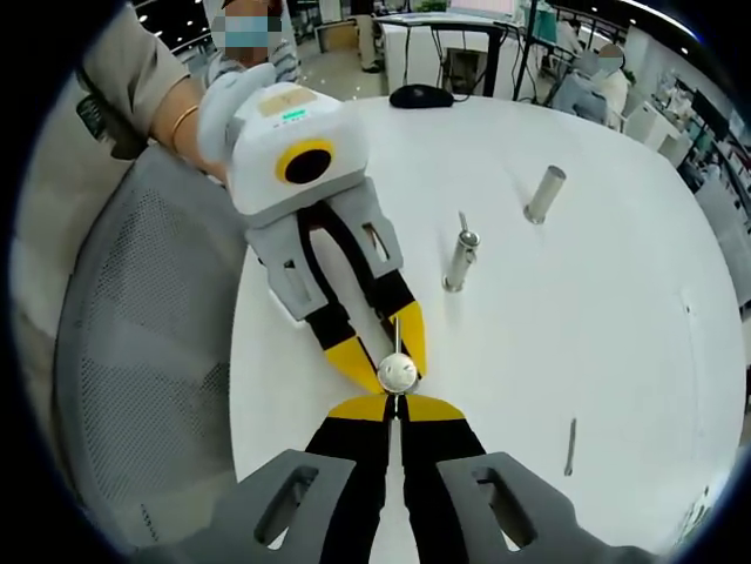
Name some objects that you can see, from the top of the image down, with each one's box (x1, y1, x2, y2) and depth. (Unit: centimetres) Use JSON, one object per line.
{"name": "black computer mouse", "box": [390, 83, 454, 109], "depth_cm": 32.4}
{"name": "silver metal cylinder", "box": [523, 166, 567, 224], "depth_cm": 16.9}
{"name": "silver metal cylinder", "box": [444, 228, 480, 293], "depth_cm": 14.2}
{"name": "silver metal cylinder", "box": [377, 352, 418, 394], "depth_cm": 11.4}

